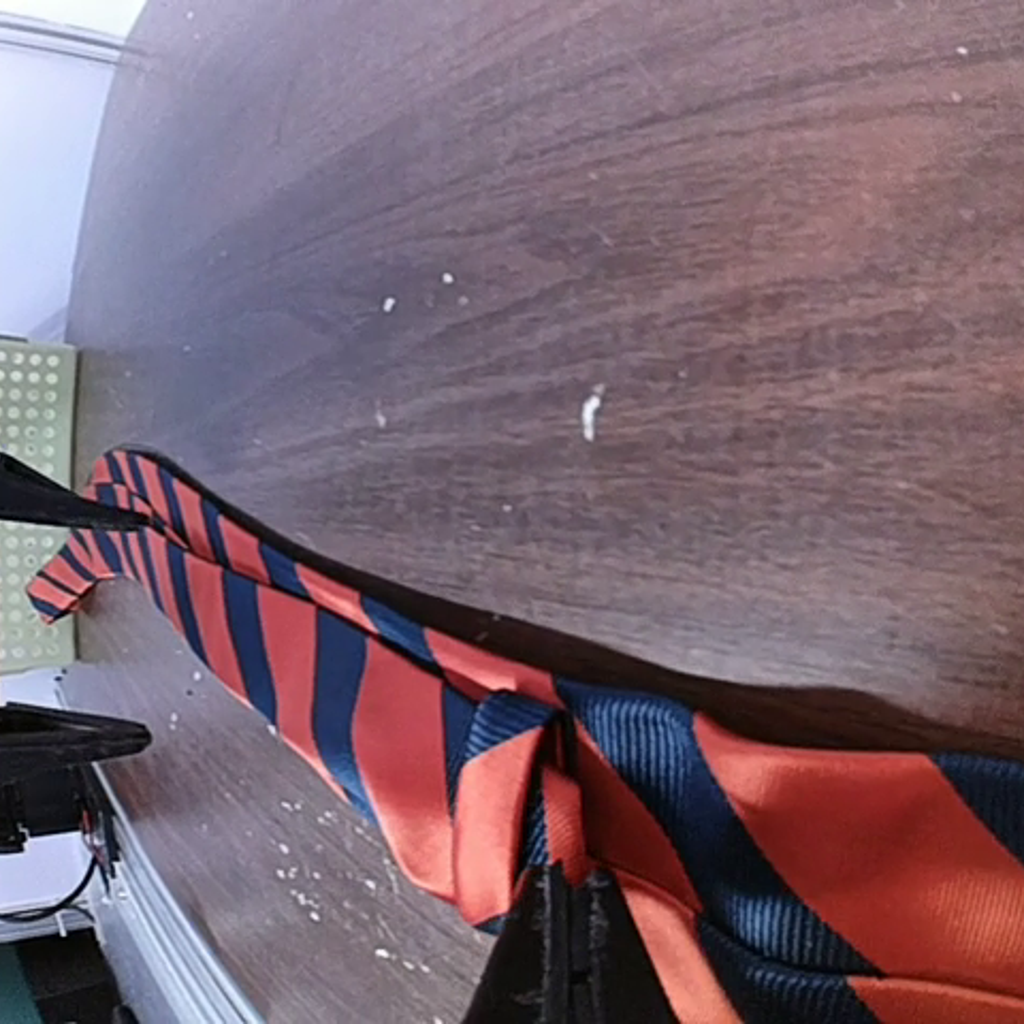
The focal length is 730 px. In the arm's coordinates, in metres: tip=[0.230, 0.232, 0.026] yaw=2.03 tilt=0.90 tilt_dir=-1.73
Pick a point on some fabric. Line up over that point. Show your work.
Fabric: pixel (811, 886)
Going straight down, the gripper lands at: (645, 859)
Offset right in the image: about 0.031 m
Offset up in the image: about 0.007 m (measured in the arm's xy plane; from this camera angle, the point appears below the landing spot)
Image right, in the arm's axes = (cos(yaw), sin(yaw)) = (cos(2.03), sin(2.03)) = (-0.443, 0.896)
Image up, in the arm's axes = (-sin(yaw), cos(yaw)) = (-0.896, -0.443)
Move = offset right * image right + offset up * image up = 0.031 * (-0.443, 0.896) + 0.007 * (-0.896, -0.443) = (-0.020, 0.025) m
Goal = tip + move = (0.230, 0.232) + (-0.020, 0.025) = (0.210, 0.257) m
Length of the move = sqrt((-0.020)^2 + 0.025^2) = 0.032 m
Lined up before the move (within 0.02 m)? 0.032 >= 0.02, so no
